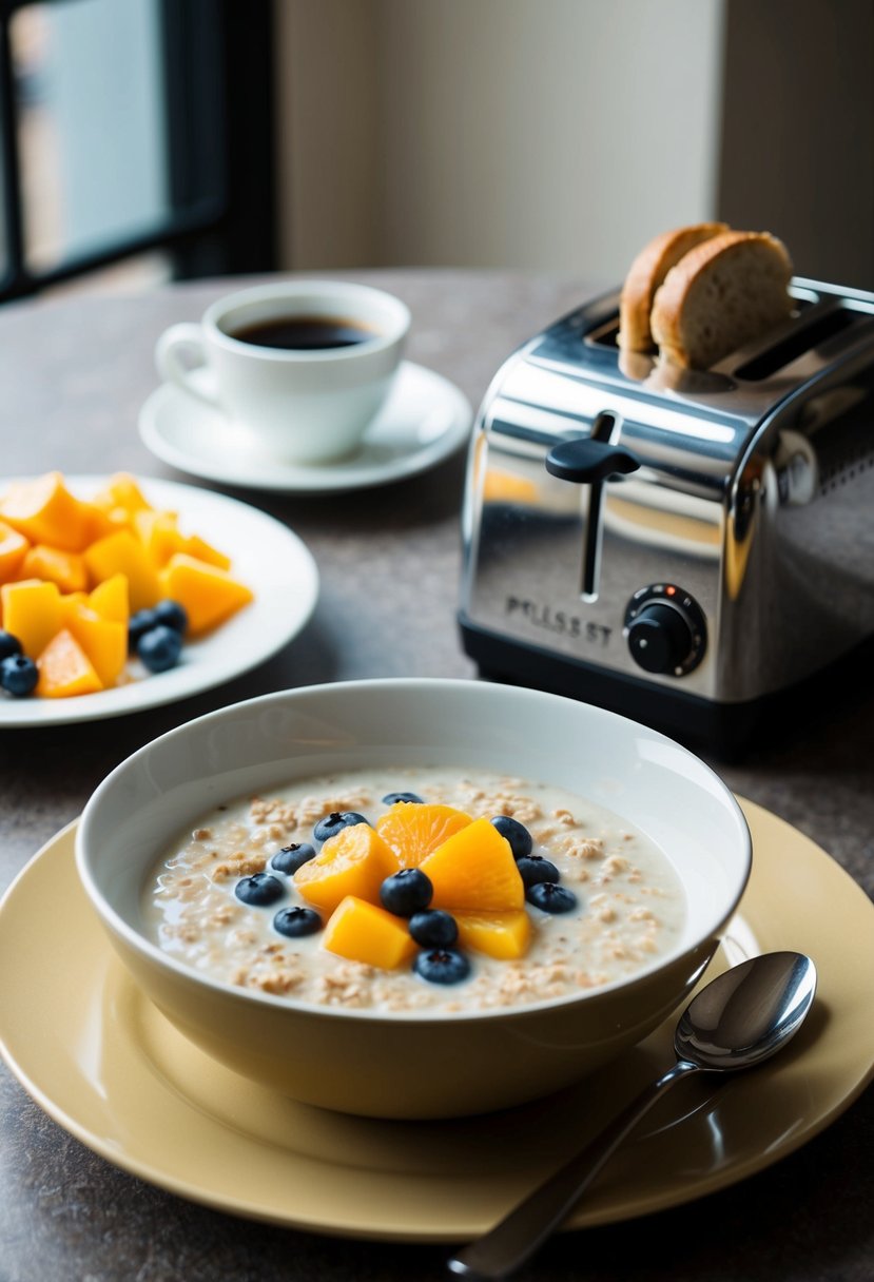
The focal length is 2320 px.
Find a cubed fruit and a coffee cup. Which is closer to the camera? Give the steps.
Cubed fruit: pixel (346, 868), depth ≈ 61.4 cm
Coffee cup: pixel (291, 363), depth ≈ 94.4 cm
Compare the depths: 61.4 < 94.4
Closer to the camera: cubed fruit
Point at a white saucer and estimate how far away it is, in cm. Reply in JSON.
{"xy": [379, 458], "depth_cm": 100.0}
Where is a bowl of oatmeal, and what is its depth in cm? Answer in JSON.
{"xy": [415, 889], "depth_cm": 60.2}
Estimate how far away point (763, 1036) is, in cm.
61.6
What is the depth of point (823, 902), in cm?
67.4
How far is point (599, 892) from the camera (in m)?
0.635
